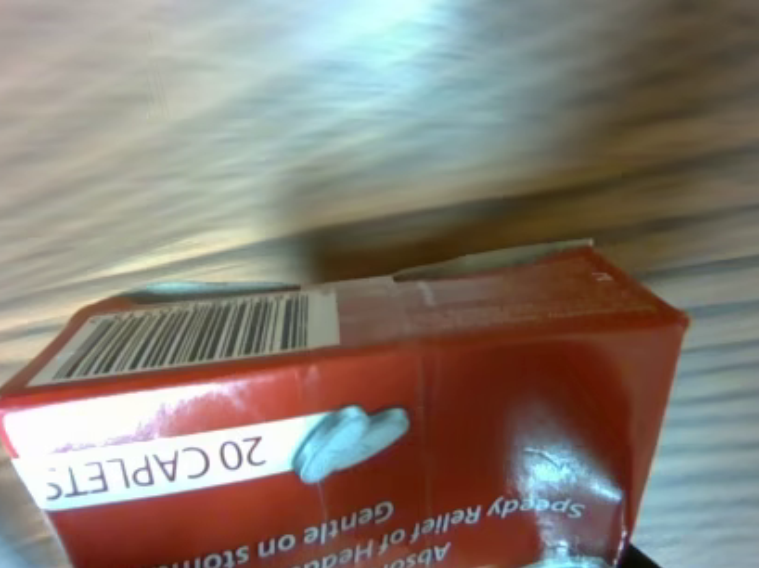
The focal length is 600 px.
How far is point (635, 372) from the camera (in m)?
0.061
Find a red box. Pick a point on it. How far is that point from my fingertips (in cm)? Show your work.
Where the fingertips would meet: pixel (377, 553), depth ≈ 9.5 cm
Red box: pixel (333, 463), depth ≈ 5.9 cm
Forward = object depth − fingertip depth = 5.9 − 9.5 = -3.6 cm
Right of the fingertips ≈ -0.4 cm
Down from the fingertips ≈ -2.2 cm
Total distance = √(forward² + right² + down²) = √((-3.6)² + (-0.4)² + (-2.2)²) = 4.2 cm
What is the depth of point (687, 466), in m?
0.119
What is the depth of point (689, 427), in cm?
11.5
